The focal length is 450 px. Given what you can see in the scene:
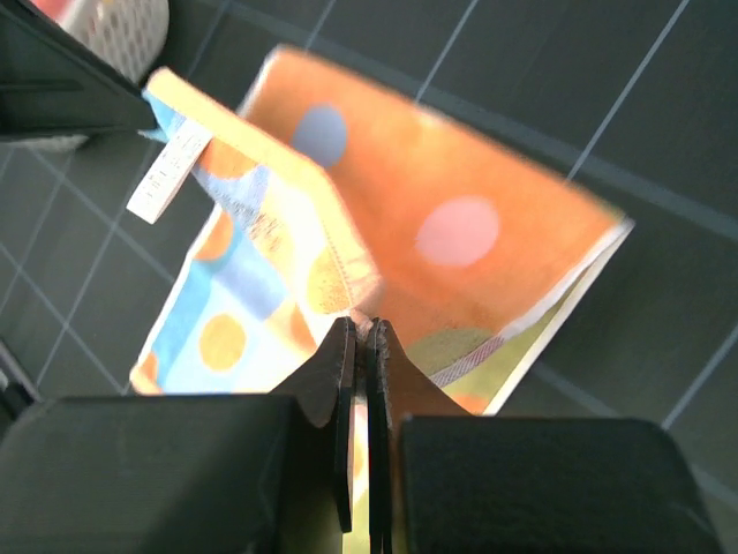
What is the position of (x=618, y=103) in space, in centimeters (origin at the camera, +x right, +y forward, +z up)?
(13.2, 23.9, 9.2)

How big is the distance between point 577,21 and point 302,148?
0.181m

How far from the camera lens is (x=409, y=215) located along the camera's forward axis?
0.272m

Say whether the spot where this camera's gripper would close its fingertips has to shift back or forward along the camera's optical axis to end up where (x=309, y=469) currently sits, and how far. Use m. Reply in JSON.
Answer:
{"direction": "back", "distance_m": 0.096}

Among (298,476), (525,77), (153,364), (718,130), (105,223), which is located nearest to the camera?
(298,476)

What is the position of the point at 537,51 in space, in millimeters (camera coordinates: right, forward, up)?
(97, 259, 130)

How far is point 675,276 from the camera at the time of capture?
0.724 ft

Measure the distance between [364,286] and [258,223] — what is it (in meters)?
0.087

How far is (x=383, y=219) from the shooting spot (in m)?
0.277

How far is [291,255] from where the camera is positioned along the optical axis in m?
0.212

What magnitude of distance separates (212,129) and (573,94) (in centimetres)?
19.6

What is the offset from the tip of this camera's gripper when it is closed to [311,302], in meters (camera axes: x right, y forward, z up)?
(-0.023, 0.048, 0.006)

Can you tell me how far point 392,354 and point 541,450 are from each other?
78 millimetres

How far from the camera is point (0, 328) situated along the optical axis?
0.470 m

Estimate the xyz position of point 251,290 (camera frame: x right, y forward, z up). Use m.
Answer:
(-0.086, 0.326, -0.010)

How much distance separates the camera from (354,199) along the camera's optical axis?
0.288 m

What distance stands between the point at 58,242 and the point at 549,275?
0.453 meters

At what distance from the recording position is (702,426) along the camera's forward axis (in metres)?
0.210

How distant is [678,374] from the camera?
0.709 feet

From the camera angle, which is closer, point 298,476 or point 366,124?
point 298,476

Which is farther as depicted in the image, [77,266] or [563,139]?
[77,266]

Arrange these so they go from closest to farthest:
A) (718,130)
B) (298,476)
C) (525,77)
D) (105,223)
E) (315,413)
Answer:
(298,476) → (315,413) → (718,130) → (525,77) → (105,223)

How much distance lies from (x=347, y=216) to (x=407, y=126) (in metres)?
0.120

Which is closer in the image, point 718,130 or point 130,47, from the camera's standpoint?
point 718,130

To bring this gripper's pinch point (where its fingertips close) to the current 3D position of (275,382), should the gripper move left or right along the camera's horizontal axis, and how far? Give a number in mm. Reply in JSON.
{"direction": "left", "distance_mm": 63}

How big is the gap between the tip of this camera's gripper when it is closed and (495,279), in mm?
119

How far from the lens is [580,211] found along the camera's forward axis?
237 millimetres
